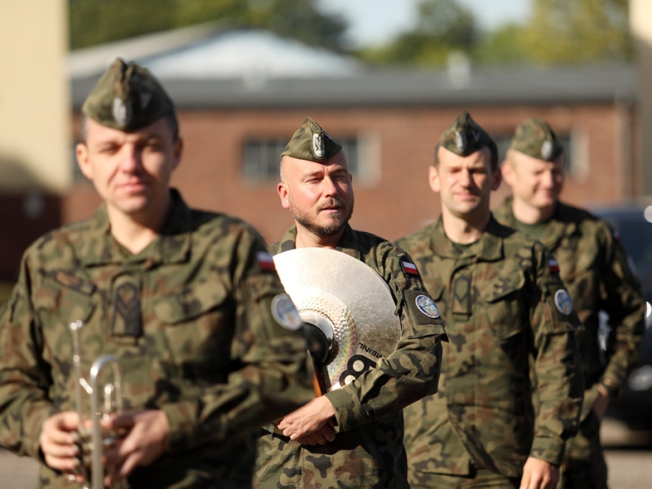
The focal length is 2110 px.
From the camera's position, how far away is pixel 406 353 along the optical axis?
7.82 m

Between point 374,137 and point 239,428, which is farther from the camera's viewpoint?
point 374,137

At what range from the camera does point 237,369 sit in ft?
18.5

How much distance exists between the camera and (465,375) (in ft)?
31.0

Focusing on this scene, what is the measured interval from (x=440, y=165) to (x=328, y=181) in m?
1.87

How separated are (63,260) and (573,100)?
59909mm

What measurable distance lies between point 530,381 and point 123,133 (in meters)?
4.46

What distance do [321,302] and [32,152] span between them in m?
52.3

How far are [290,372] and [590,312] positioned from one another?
5.77m

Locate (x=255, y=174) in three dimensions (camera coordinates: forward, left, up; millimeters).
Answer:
(64465, 2169, 2150)

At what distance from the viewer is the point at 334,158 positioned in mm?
8247

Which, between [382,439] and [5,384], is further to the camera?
[382,439]

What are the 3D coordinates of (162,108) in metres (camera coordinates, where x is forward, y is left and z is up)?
(5.64, 0.44, 0.36)

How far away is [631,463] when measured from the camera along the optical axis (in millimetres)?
20123

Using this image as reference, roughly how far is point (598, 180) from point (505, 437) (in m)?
57.0

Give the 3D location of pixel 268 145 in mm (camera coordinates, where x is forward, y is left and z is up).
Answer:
(64361, 1758, 3021)

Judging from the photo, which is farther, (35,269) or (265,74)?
(265,74)

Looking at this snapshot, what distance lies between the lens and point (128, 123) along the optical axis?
18.1 feet

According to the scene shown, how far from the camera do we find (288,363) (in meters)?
5.54

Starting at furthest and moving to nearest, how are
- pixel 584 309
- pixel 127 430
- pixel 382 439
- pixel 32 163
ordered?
pixel 32 163
pixel 584 309
pixel 382 439
pixel 127 430

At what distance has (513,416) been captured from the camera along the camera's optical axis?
9443mm

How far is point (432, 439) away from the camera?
30.9ft

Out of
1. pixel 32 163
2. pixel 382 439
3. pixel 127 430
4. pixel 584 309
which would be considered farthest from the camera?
pixel 32 163
